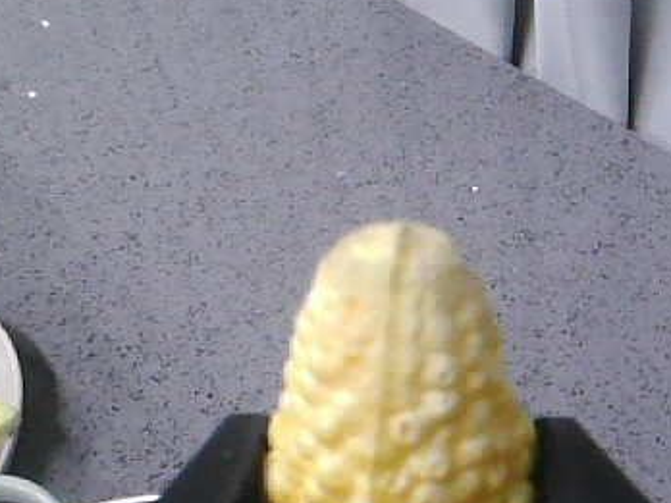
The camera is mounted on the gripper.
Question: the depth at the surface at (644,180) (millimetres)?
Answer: Somewhere near 495 millimetres.

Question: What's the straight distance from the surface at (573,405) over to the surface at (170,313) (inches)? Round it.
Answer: Around 8 inches.

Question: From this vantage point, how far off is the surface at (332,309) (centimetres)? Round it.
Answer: 10 centimetres from the camera.

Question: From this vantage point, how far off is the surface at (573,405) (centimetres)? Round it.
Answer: The surface at (573,405) sits about 42 centimetres away.

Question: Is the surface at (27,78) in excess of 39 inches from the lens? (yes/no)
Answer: no

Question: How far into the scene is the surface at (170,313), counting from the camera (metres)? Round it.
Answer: It's 0.50 metres away.

